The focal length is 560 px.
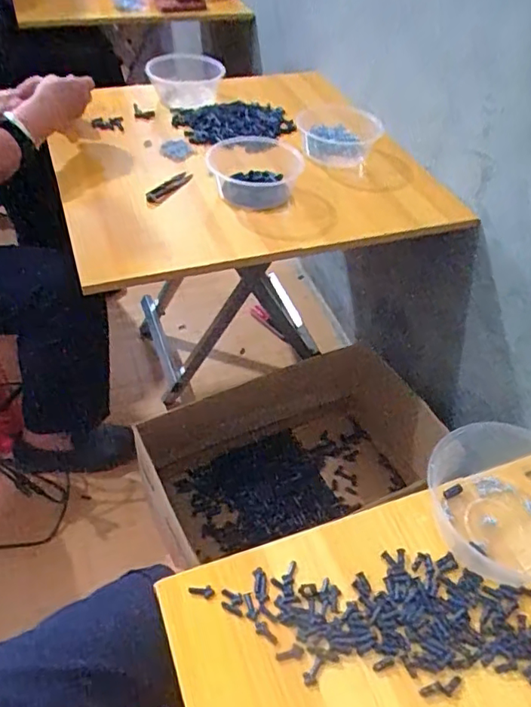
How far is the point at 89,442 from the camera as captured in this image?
110.7 centimetres

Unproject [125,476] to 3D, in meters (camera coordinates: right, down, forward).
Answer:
(-0.277, 0.244, 1.109)

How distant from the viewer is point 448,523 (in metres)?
0.493

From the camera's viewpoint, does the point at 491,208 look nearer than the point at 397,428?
Yes

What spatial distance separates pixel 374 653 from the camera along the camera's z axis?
1.397 ft

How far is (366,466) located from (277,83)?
0.780 m

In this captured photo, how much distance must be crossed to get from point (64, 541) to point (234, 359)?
0.564 meters

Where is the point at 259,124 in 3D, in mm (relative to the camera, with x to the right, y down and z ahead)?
(-12, -441, 1077)

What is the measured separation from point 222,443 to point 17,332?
1.419 feet

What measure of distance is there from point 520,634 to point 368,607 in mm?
119

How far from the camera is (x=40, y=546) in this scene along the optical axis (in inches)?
40.38

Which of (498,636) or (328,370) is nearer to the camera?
(498,636)

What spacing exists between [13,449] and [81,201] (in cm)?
50.4

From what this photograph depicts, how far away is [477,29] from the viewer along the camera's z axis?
0.794m

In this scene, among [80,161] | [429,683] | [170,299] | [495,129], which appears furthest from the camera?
[170,299]

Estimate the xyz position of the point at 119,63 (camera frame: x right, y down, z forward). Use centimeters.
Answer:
(-54.3, -108.0, 208.3)

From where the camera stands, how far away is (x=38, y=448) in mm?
1099

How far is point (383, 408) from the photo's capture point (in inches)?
44.65

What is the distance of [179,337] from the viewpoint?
145.2cm

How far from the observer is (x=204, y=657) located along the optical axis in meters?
0.427

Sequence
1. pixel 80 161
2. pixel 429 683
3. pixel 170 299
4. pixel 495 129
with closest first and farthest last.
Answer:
pixel 429 683 → pixel 495 129 → pixel 80 161 → pixel 170 299

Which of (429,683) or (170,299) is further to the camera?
(170,299)

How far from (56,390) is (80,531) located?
10.50 inches
